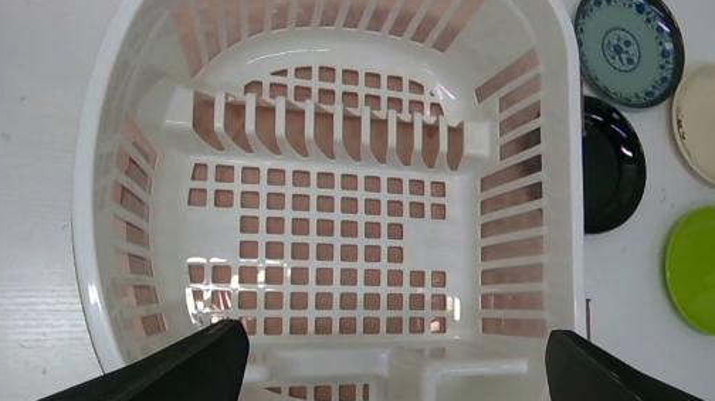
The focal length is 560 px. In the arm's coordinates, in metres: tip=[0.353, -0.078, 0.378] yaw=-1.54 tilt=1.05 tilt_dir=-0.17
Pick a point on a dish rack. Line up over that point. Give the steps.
Dish rack: pixel (328, 157)
Spot straight below the gripper: (276, 341)
Offset right in the picture ≈ 0.038 m
Offset up in the picture ≈ 0.165 m
Picture right, in the arm's axes = (cos(yaw), sin(yaw)) = (cos(-1.54), sin(-1.54)) = (0.031, -1.000)
Picture up, in the arm's axes = (-sin(yaw), cos(yaw)) = (1.000, 0.031)
Move = offset right · picture right + offset up · picture up = 0.038 · (0.031, -1.000) + 0.165 · (1.000, 0.031) = (0.166, -0.033) m
Target = tip + move = (0.353, -0.078) + (0.166, -0.033) = (0.519, -0.111) m
Distance to move = √(0.166² + (-0.033)²) = 0.169 m
Lined up to begin with (within 0.02 m)? 0.169 ≥ 0.02, so no
